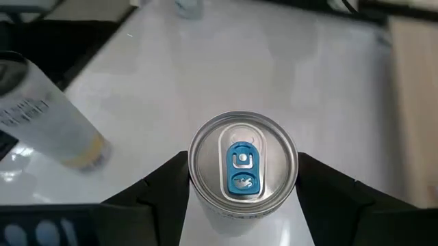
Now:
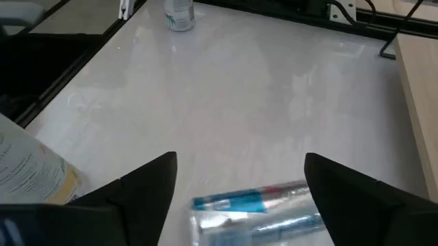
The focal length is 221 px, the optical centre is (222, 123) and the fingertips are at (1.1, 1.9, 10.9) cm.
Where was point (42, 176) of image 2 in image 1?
[78, 134]
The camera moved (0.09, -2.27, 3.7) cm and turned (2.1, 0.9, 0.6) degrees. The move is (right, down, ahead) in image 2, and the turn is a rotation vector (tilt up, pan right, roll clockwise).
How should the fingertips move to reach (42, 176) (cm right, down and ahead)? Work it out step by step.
In image 1: (78, 134)
Lens distortion: small
Corrected for the turn = (78, 134) rotated by (-2.1, -0.9, -0.6) degrees = (73, 144)
Disparity in y = 144 - 176 = -32 px
Pixels from centre = 144 - 123 = 21 px
Depth = (focal length * move down - pixels from centre * move ahead) / disparity = (221 * (-2.27) - 21 * 3.7) / (-32) = (-501.67 - 77.7) / (-32) = -579.37 / (-32) = 18.1 cm
Right of the camera ~ -15.0 cm
Down from the camera ~ 4.4 cm
Offset = (right, down, depth) - fingertips = (-15.0, 4.4, 18.1) - (1.1, 1.9, 10.9) = (-16.1, 2.5, 7.2) cm
Is that point where the fingertips would close? no
